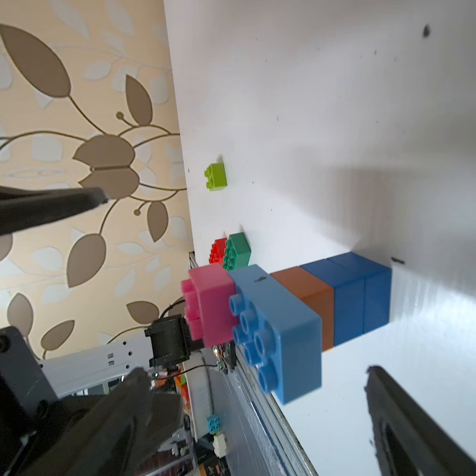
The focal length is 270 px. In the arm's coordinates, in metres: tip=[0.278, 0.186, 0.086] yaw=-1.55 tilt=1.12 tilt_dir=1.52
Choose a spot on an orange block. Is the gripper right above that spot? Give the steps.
Orange block: at (301, 283)
Where the gripper would land: (274, 377)
Error right in the picture ≈ -0.025 m, ignoring height (the point only appears right of the landing spot because of the viewpoint)
Error up in the picture ≈ 0.016 m
Picture right, in the arm's axes = (cos(yaw), sin(yaw)) = (cos(-1.55), sin(-1.55)) = (0.021, -1.000)
Picture up, in the arm's axes = (-sin(yaw), cos(yaw)) = (1.000, 0.021)
Move = error right × picture right + error up × picture up = -0.025 × (0.021, -1.000) + 0.016 × (1.000, 0.021) = (0.015, 0.025) m
Goal = tip + move = (0.278, 0.186) + (0.015, 0.025) = (0.293, 0.211) m
Distance to move = √(0.015² + 0.025²) = 0.029 m
Lined up (within 0.02 m)? 0.029 ≥ 0.02, so no
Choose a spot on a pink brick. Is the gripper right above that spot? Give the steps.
Pink brick: at (209, 286)
Where the gripper would land: (274, 377)
Error right in the picture ≈ -0.048 m
Error up in the picture ≈ 0.011 m
Picture right, in the arm's axes = (cos(yaw), sin(yaw)) = (cos(-1.55), sin(-1.55)) = (0.021, -1.000)
Picture up, in the arm's axes = (-sin(yaw), cos(yaw)) = (1.000, 0.021)
Move = error right × picture right + error up × picture up = -0.048 × (0.021, -1.000) + 0.011 × (1.000, 0.021) = (0.010, 0.048) m
Goal = tip + move = (0.278, 0.186) + (0.010, 0.048) = (0.288, 0.234) m
Distance to move = √(0.010² + 0.048²) = 0.049 m
Lined up (within 0.02 m)? 0.049 ≥ 0.02, so no
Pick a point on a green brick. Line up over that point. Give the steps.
Green brick: at (214, 172)
Where the gripper would land: (274, 377)
Error right in the picture ≈ -0.277 m
Error up in the picture ≈ 0.018 m
Picture right, in the arm's axes = (cos(yaw), sin(yaw)) = (cos(-1.55), sin(-1.55)) = (0.021, -1.000)
Picture up, in the arm's axes = (-sin(yaw), cos(yaw)) = (1.000, 0.021)
Move = error right × picture right + error up × picture up = -0.277 × (0.021, -1.000) + 0.018 × (1.000, 0.021) = (0.012, 0.277) m
Goal = tip + move = (0.278, 0.186) + (0.012, 0.277) = (0.290, 0.463) m
Distance to move = √(0.012² + 0.277²) = 0.277 m
Already lined up (within 0.02 m)? 0.277 ≥ 0.02, so no
